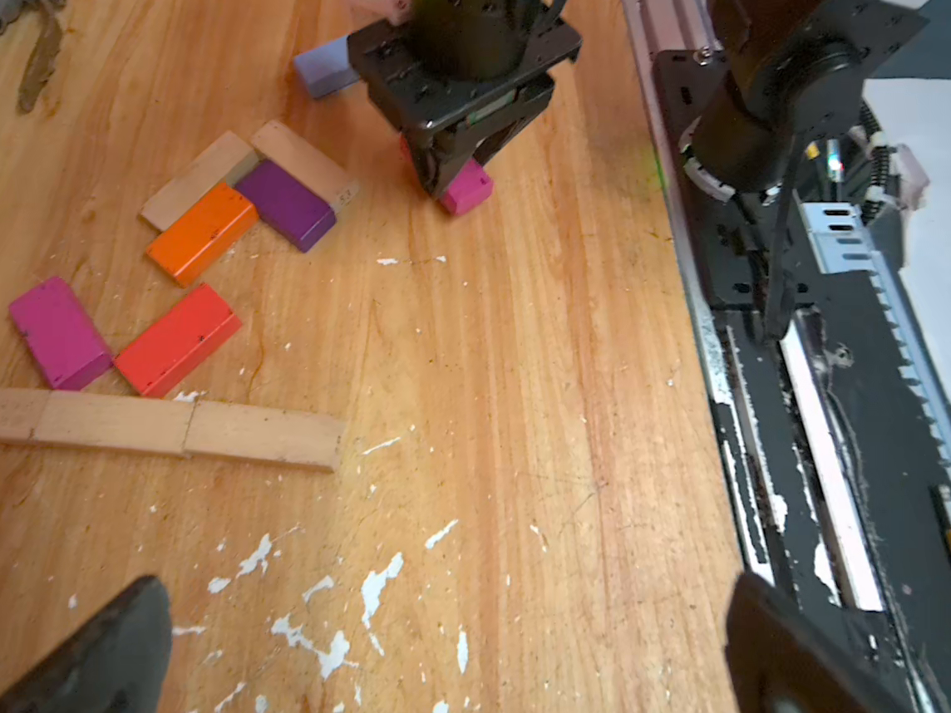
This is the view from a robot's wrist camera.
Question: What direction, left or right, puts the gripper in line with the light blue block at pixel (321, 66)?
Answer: left

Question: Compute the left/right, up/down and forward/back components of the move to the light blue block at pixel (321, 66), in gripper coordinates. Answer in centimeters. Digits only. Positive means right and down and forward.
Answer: -9.1, -3.8, 36.1

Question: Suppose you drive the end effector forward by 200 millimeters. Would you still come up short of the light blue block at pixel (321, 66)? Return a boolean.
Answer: true

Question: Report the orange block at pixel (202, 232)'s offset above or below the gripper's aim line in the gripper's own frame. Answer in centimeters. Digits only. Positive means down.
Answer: 3.7

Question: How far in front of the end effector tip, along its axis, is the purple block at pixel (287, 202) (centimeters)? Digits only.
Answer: 26.9

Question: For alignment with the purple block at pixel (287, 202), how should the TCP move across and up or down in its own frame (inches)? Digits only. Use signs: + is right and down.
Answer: -3.9, 1.0

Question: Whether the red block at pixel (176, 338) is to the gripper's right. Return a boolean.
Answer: false

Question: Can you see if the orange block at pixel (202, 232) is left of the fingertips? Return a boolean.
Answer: true

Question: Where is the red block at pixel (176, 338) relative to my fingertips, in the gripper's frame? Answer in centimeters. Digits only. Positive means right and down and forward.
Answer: -14.8, 7.4, 19.7

